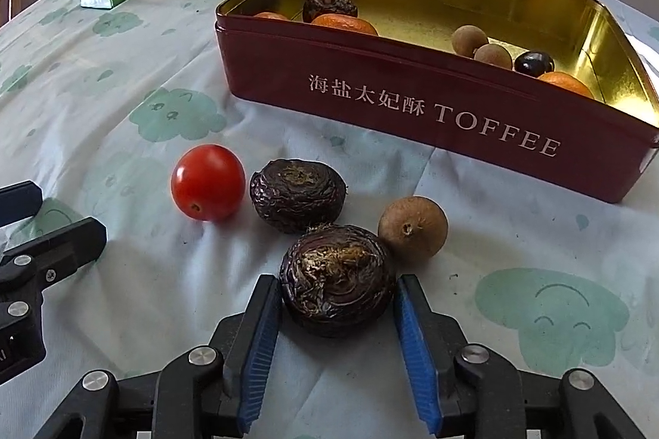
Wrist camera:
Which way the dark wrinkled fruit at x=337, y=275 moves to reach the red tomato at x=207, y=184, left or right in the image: left.
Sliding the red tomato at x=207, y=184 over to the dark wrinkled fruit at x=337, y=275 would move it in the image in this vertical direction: down.
